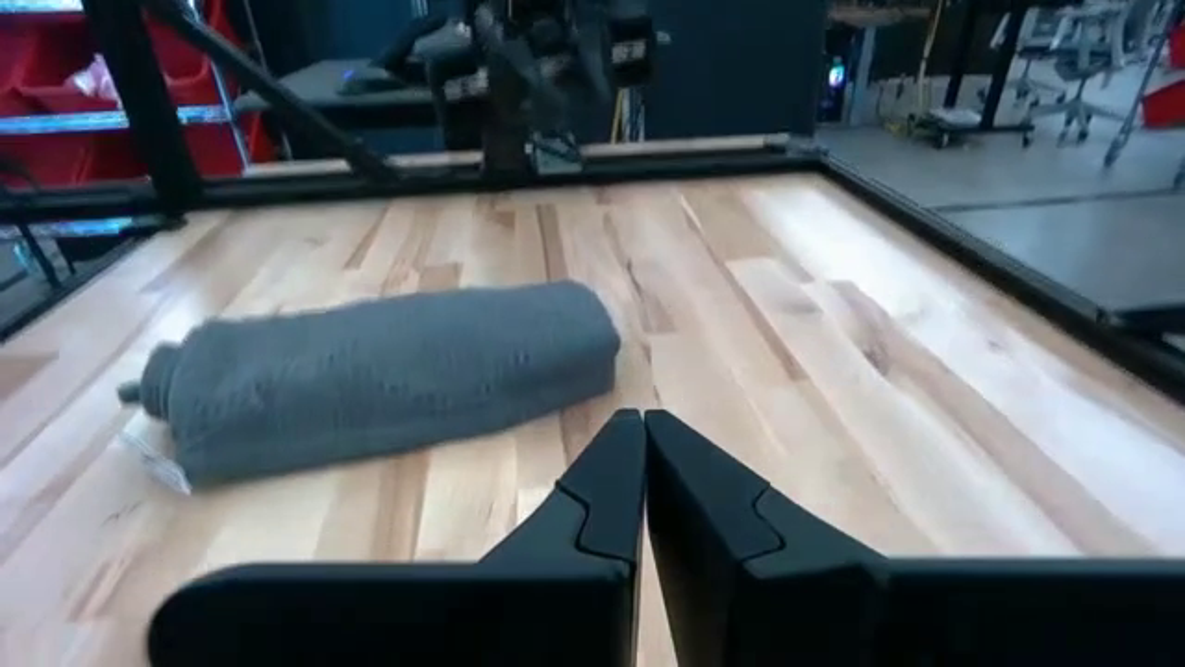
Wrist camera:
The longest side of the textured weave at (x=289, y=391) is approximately 241 mm.
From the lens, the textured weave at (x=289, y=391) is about 298 mm away.
